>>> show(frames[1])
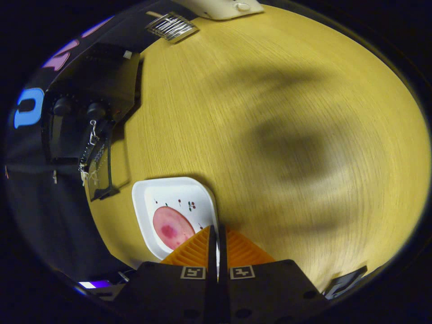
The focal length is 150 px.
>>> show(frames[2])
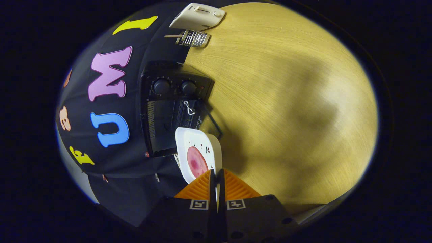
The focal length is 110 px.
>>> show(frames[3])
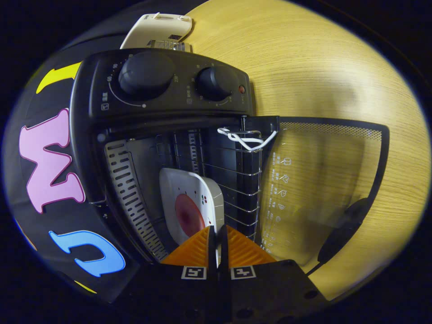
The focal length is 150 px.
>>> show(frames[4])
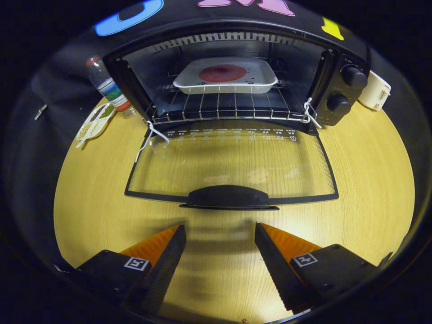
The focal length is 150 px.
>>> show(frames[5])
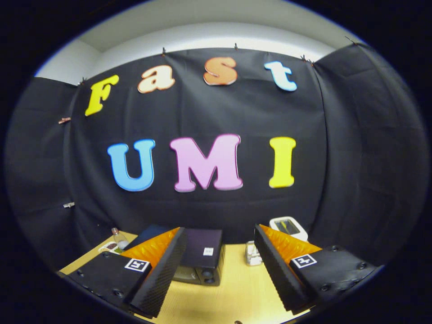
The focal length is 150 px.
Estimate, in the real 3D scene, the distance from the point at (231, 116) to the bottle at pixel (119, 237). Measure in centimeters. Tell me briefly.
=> Somewhere around 84 centimetres.
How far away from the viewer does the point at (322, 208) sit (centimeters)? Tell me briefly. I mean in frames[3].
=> Looks like 13 centimetres.
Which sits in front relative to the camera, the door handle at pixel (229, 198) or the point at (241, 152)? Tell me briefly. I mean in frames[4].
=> It looks like the door handle at pixel (229, 198) is nearer.
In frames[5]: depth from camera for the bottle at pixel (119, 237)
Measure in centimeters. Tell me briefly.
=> I'd estimate 46 centimetres.
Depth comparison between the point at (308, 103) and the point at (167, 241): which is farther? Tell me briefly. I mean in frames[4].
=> The point at (308, 103) is the farther one.
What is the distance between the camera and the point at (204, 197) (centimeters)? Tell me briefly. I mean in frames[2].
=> Somewhere near 7 centimetres.
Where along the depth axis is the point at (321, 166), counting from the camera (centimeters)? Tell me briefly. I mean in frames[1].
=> Roughly 11 centimetres from the viewpoint.
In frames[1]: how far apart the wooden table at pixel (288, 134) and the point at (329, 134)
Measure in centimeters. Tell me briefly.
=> That's roughly 5 centimetres.
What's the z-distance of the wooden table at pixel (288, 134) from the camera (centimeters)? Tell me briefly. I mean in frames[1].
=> The wooden table at pixel (288, 134) sits about 13 centimetres away.
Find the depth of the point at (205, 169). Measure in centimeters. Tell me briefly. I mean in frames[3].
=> Its depth is about 19 centimetres.
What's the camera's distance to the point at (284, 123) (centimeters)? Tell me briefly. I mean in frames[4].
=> 20 centimetres.
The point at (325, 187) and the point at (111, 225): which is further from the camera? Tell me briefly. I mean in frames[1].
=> The farther one is the point at (111, 225).
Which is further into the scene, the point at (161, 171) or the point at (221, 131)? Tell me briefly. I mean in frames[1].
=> The point at (161, 171), it's more distant.
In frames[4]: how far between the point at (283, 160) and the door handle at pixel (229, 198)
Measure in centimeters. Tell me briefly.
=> I get 10 centimetres.
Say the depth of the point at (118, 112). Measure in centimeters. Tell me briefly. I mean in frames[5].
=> Depth: 66 centimetres.
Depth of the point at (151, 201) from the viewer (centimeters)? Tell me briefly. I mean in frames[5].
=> It's roughly 68 centimetres from the lens.
